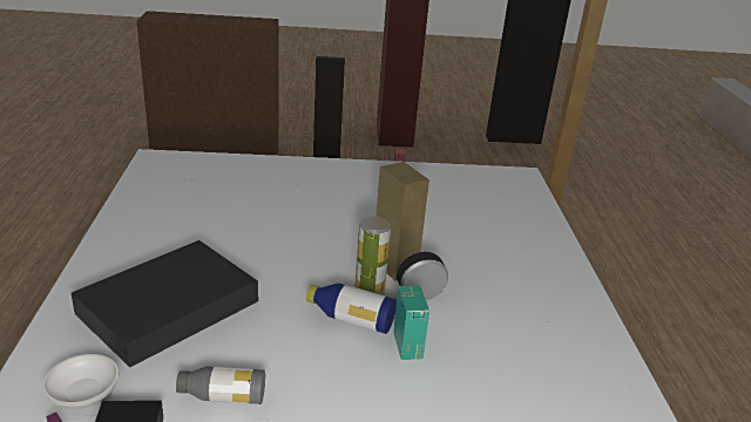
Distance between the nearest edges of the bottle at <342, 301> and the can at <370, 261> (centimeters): 4.0
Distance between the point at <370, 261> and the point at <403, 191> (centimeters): 13.0
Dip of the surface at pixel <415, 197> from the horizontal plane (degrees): 90
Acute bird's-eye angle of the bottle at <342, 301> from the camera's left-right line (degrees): 20
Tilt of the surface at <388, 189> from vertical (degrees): 0
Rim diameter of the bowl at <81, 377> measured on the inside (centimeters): 9.0
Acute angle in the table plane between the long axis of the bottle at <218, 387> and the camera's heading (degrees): 89
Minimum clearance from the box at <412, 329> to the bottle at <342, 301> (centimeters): 0.8
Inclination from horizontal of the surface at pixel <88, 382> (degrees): 2
